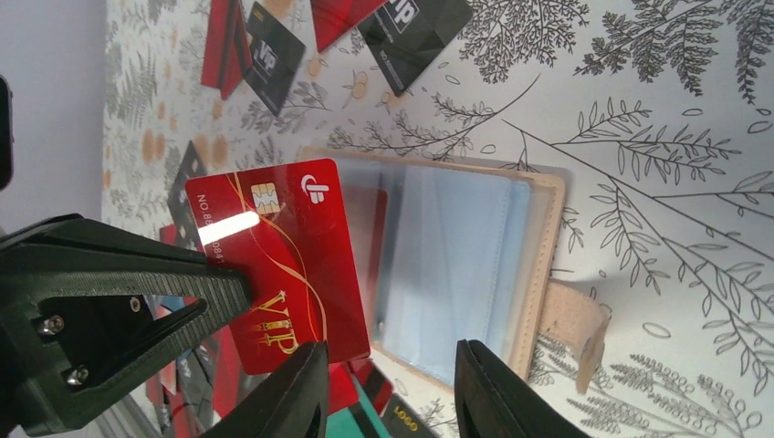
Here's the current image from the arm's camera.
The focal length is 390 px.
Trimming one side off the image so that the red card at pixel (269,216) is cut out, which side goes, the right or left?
Left
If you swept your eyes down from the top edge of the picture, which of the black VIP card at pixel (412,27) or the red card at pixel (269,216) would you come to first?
The black VIP card
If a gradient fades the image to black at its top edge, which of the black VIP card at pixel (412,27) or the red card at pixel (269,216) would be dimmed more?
The black VIP card
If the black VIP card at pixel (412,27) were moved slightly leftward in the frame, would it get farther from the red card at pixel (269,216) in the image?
No
